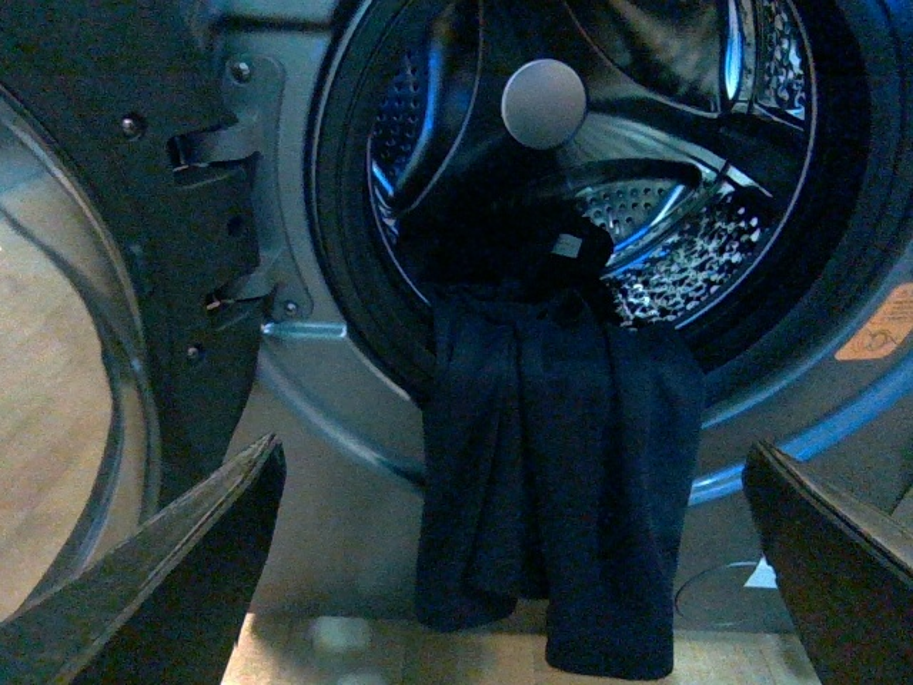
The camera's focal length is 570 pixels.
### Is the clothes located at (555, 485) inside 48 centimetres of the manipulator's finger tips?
yes

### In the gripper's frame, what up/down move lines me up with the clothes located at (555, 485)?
down by 21.3 centimetres

